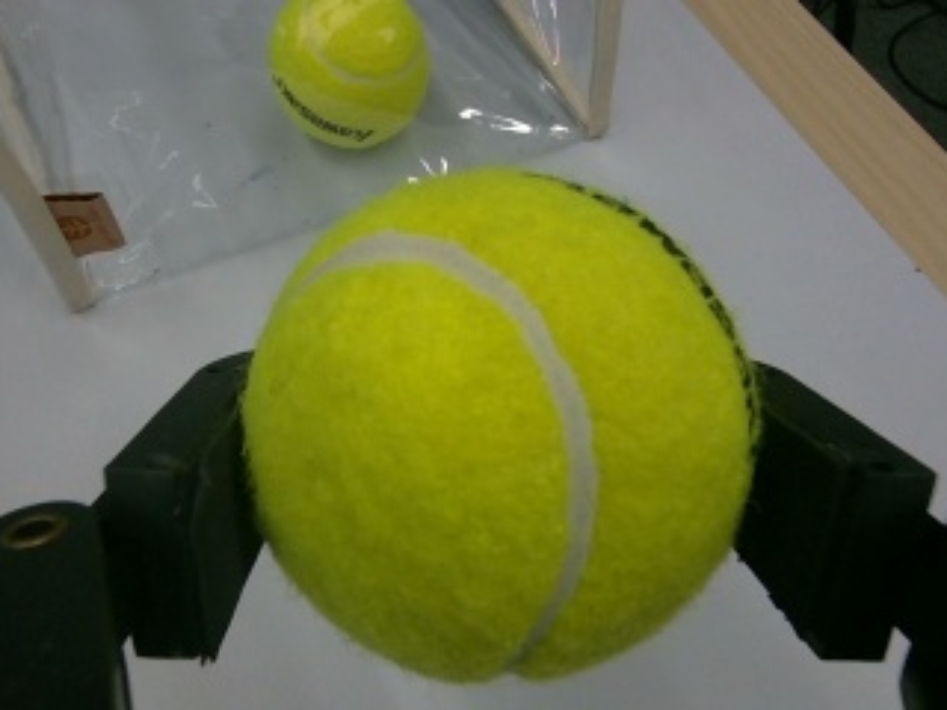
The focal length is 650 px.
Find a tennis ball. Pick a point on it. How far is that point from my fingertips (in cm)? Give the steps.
Where the fingertips would meet: pixel (481, 392), depth ≈ 11.2 cm
Tennis ball: pixel (498, 406), depth ≈ 6.2 cm
Ahead = object depth - fingertip depth = 6.2 - 11.2 = -5.0 cm
Right of the fingertips ≈ -0.2 cm
Down from the fingertips ≈ -0.1 cm
Distance = √(ahead² + right² + down²) = √((-5.0)² + (-0.2)² + (-0.1)²) = 5.0 cm
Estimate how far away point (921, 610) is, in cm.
6.7
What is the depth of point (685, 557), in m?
0.068
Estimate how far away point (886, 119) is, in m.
0.363
